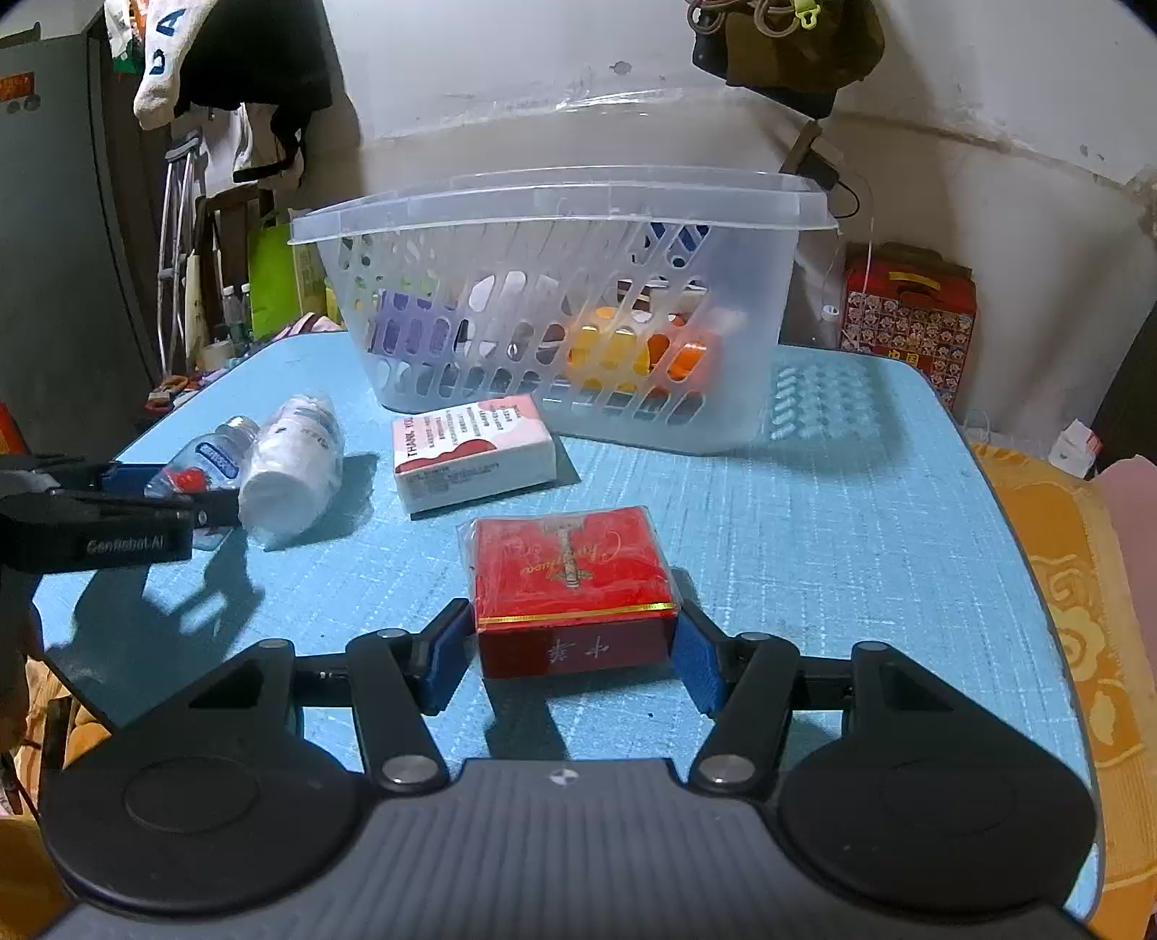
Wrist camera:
**Question:** Which object lies further away from the lens, the translucent plastic basket at [624, 295] or the red box at [568, 592]?
**Answer:** The translucent plastic basket

**Question:** How long is the pink-and-white box at [479, 448] in actual size?
**Answer:** 69 mm

**Question:** Measure the width of the red box at [568, 592] from the image.
**Answer:** 51 mm

